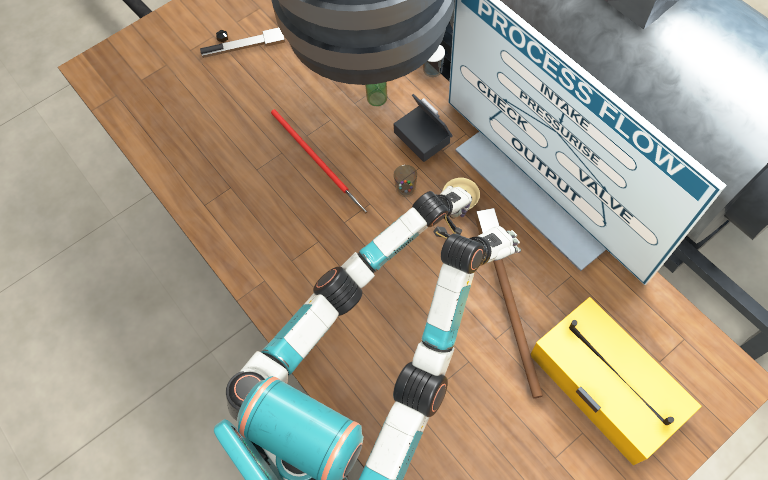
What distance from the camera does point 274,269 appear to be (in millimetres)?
2056

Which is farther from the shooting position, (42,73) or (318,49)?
(42,73)

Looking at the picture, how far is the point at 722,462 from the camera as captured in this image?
2501 millimetres

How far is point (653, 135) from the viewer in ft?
5.068

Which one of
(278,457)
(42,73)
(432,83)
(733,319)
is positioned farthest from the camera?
(42,73)

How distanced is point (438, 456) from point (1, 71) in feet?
9.804

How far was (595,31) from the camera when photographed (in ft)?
7.435

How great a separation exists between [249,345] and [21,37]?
2.119 metres

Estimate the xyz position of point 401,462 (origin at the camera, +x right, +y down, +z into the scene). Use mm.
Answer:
(37, 471, 1456)

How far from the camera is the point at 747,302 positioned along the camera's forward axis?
2478mm

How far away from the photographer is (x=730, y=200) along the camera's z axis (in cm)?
210.4

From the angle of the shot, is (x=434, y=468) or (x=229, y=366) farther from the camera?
(x=229, y=366)

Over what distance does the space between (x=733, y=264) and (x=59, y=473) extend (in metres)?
2.779

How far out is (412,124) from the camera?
2171 mm

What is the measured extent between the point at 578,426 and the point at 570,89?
2.870ft

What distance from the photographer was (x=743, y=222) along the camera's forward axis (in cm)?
226.8

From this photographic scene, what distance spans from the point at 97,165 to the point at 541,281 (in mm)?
2184

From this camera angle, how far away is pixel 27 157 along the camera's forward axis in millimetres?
3215

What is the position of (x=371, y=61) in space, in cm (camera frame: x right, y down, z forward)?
(-3.1, -43.7, 168.4)

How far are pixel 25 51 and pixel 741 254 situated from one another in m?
3.515

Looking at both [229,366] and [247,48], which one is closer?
[247,48]

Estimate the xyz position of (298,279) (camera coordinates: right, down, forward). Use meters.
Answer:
(-0.253, 0.117, 2.039)

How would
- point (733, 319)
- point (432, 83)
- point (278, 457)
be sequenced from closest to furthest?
point (278, 457), point (432, 83), point (733, 319)
